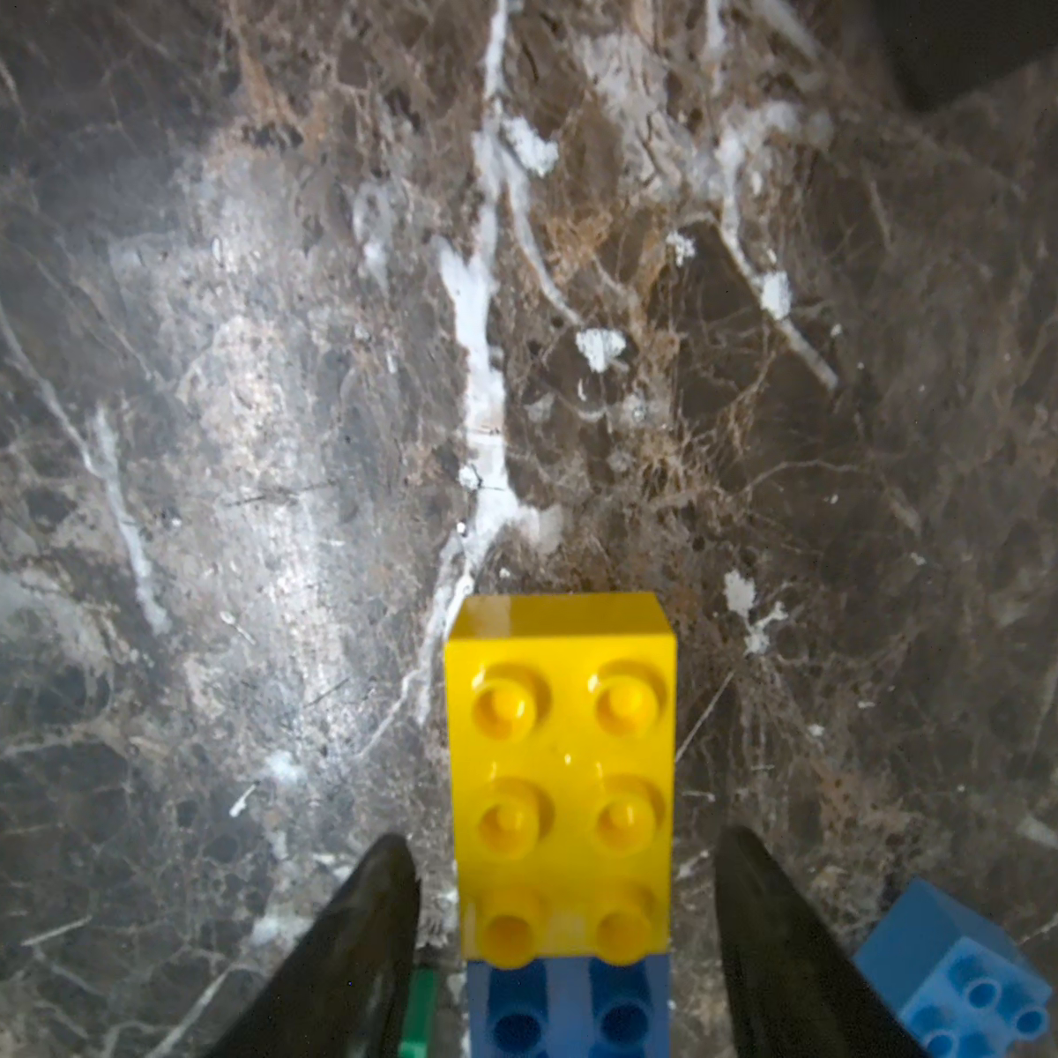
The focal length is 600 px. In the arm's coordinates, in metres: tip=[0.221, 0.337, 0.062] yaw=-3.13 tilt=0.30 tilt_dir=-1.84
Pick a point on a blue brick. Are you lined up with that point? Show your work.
Blue brick: pixel (563, 1008)
Spot straight below the gripper: (567, 867)
Offset right in the image: about -0.001 m
Offset up in the image: about -0.015 m
Image right, in the arm's axes = (cos(yaw), sin(yaw)) = (cos(-3.13), sin(-3.13)) = (-1.000, -0.012)
Image up, in the arm's axes = (-sin(yaw), cos(yaw)) = (0.012, -1.000)
Move = offset right * image right + offset up * image up = -0.001 * (-1.000, -0.012) + (-0.015) * (0.012, -1.000) = (0.001, 0.015) m
Goal = tip + move = (0.221, 0.337) + (0.001, 0.015) = (0.222, 0.352) m
Distance to move = sqrt(0.001^2 + 0.015^2) = 0.015 m
Lined up (within 0.02 m)? 0.015 < 0.02, so yes
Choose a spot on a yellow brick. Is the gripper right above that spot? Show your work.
Yellow brick: pixel (558, 666)
Spot straight below the gripper: (567, 867)
Offset right in the image: about -0.002 m
Offset up in the image: about 0.035 m
Image right, in the arm's axes = (cos(yaw), sin(yaw)) = (cos(-3.13), sin(-3.13)) = (-1.000, -0.012)
Image up, in the arm's axes = (-sin(yaw), cos(yaw)) = (0.012, -1.000)
Move = offset right * image right + offset up * image up = -0.002 * (-1.000, -0.012) + 0.035 * (0.012, -1.000) = (0.002, -0.035) m
Goal = tip + move = (0.221, 0.337) + (0.002, -0.035) = (0.223, 0.302) m
Distance to move = sqrt(0.002^2 + (-0.035)^2) = 0.035 m
Lined up (within 0.02 m)? 0.035 >= 0.02, so no
